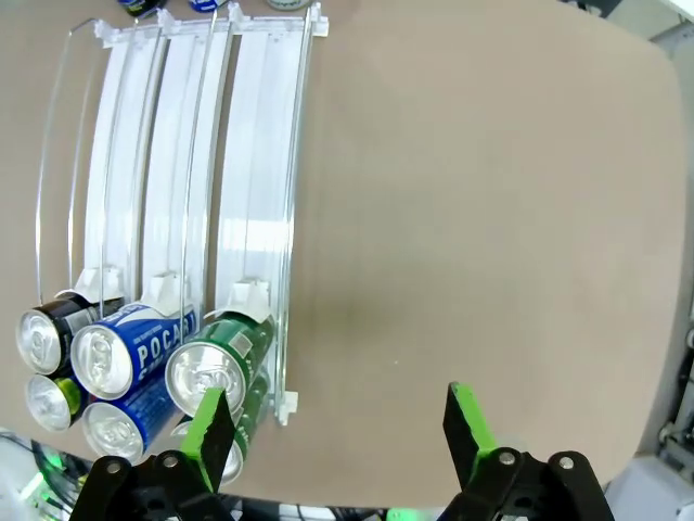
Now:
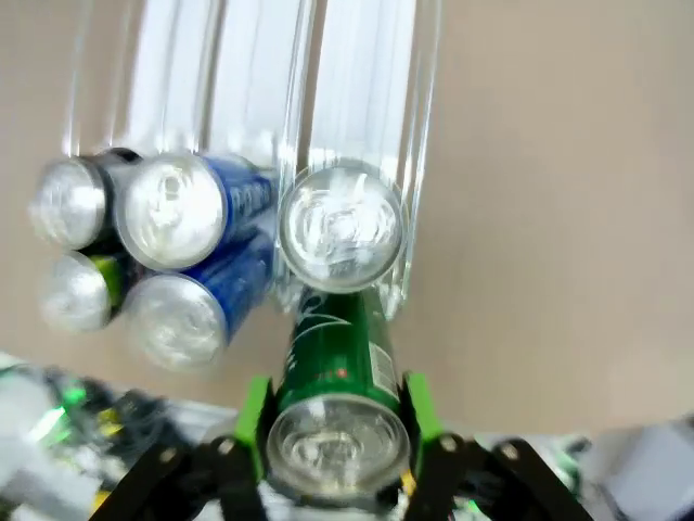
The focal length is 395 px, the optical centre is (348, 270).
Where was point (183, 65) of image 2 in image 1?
[118, 212]
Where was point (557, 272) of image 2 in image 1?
[439, 370]
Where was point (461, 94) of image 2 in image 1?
[338, 230]
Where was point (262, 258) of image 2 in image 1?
hidden
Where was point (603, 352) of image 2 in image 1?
[498, 431]
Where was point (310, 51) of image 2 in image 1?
[212, 203]
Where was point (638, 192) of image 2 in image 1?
[519, 291]
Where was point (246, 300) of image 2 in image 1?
[164, 412]
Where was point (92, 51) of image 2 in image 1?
[49, 190]
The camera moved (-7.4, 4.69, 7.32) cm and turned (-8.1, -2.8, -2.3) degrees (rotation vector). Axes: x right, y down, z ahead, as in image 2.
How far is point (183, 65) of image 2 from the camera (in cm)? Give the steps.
In image 1: (118, 212)
Lens distortion: too large to triangulate
Estimated depth ≈ 25.8 cm
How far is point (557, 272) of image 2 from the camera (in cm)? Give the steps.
In image 1: (439, 370)
Lens distortion: too large to triangulate
Estimated depth ≈ 30.6 cm
